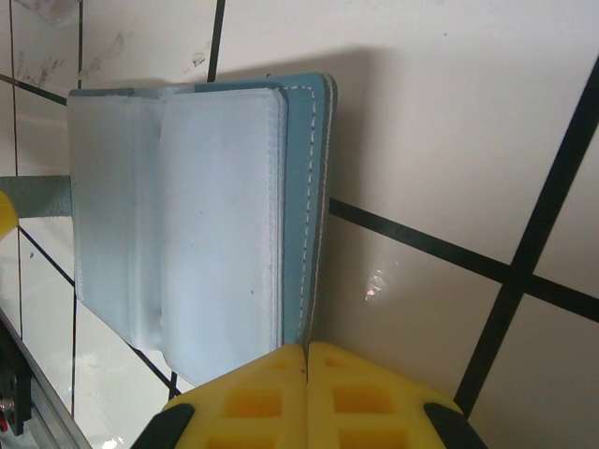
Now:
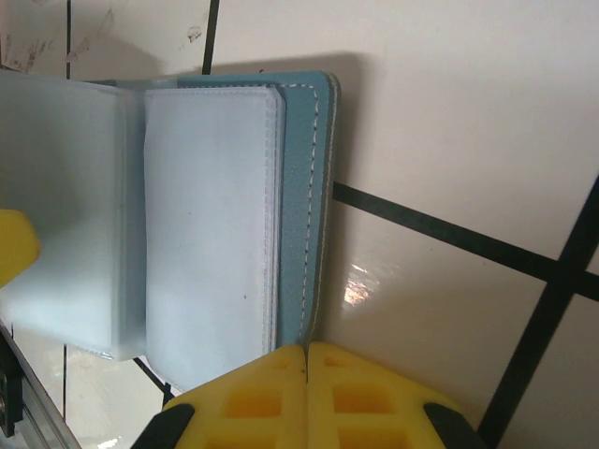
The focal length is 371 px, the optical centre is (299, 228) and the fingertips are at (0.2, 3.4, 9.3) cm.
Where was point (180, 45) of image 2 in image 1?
[185, 69]
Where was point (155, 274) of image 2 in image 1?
[169, 272]
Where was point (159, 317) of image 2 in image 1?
[173, 312]
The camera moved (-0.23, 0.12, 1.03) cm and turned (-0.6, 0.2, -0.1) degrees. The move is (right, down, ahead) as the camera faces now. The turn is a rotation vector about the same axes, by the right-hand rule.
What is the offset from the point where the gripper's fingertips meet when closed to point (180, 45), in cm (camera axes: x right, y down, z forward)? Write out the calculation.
In image 1: (185, 69)
Lens distortion: small
With the camera's turn undone = (185, 69) rotated by (0.6, -0.2, 0.1) degrees = (183, 64)
Disparity in y = 64 - 45 = 19 px
Pixels from centre = 64 - 228 = -164 px
Depth = (focal length * move down - pixels from centre * move ahead) / disparity = (371 * 0.12 - (-164) * 1.03) / 19 = (44.52 - (-168.92)) / 19 = 213.44 / 19 = 11.2 cm
Right of the camera = (x - centre x) * depth / focal length = (180 - 299) * 11.2 / 371 = -3.6 cm
Down from the camera = (y - centre y) * depth / focal length = (45 - 228) * 11.2 / 371 = -5.5 cm
Offset = (right, down, depth) - fingertips = (-3.6, -5.5, 11.2) - (0.2, 3.4, 9.3) = (-3.8, -8.9, 1.9) cm
Is that point where the fingertips would close? no
